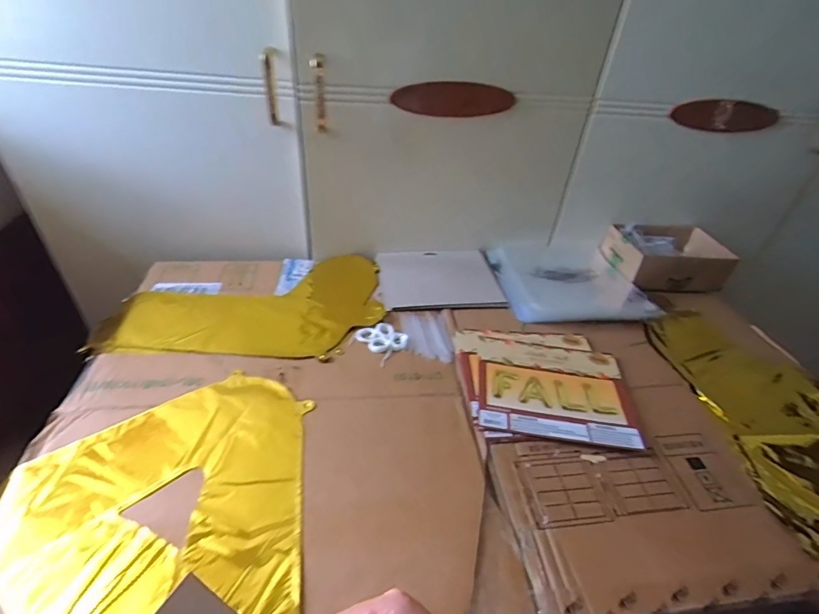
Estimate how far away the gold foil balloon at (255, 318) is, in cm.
66.4
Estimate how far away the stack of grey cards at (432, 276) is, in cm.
74.1
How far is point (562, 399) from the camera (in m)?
0.541
